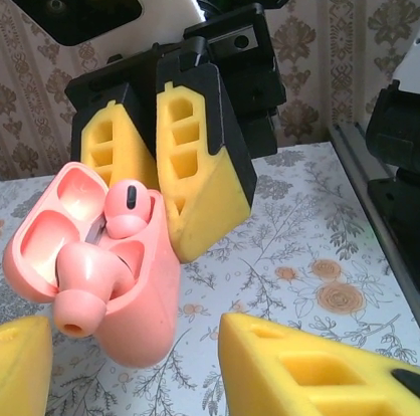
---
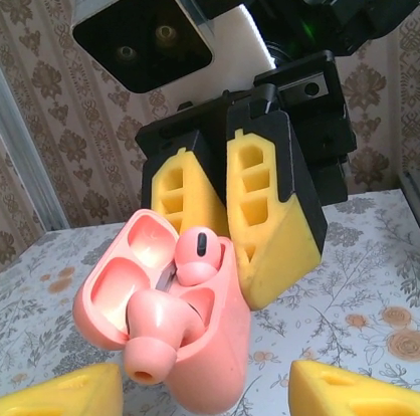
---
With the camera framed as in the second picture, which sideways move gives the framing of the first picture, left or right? right
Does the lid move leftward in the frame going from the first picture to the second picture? no
